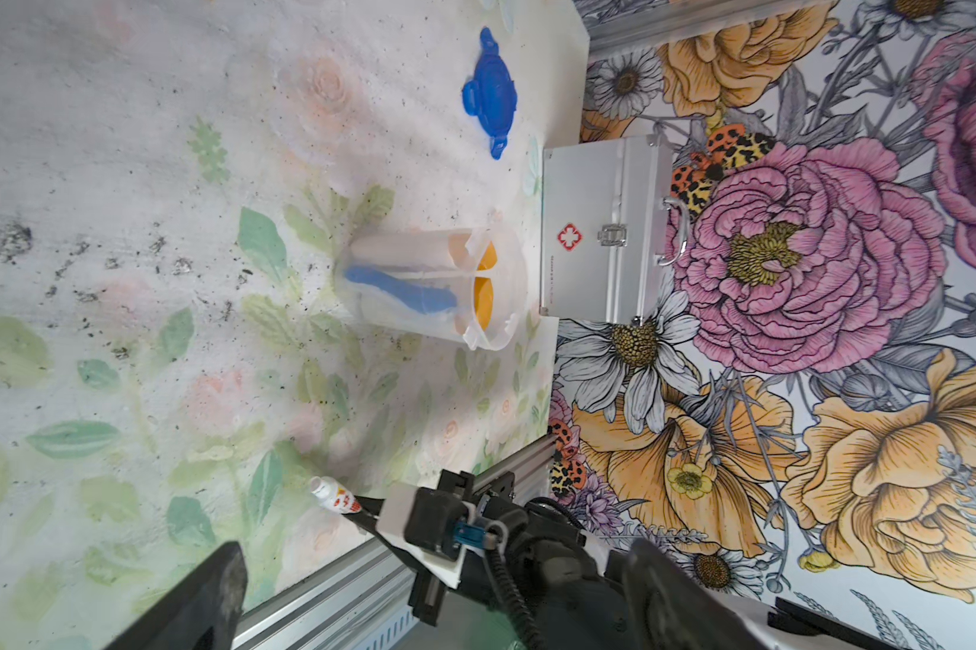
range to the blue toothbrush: 288 millimetres
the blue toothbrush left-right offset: Left 28 millimetres
